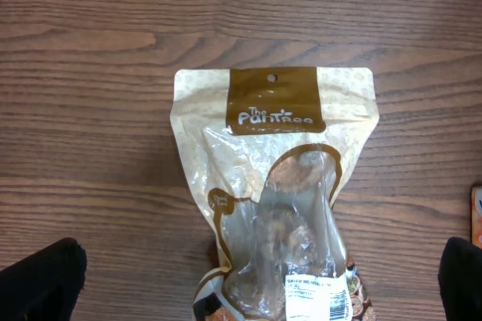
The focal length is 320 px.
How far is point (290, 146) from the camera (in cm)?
22.5
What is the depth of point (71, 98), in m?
0.26
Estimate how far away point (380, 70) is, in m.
0.26
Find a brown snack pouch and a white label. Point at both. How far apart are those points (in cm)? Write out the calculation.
Brown snack pouch: at (275, 123), depth ≈ 22.7 cm
White label: at (317, 295), depth ≈ 22.9 cm
Difference in the image plane ≈ 12.6 cm
Depth difference = 22.9 - 22.7 = 0.2 cm
Straight-line distance = √(difference in the image plane² + depth difference²) = √(12.6² + 0.2²) = 12.6 cm
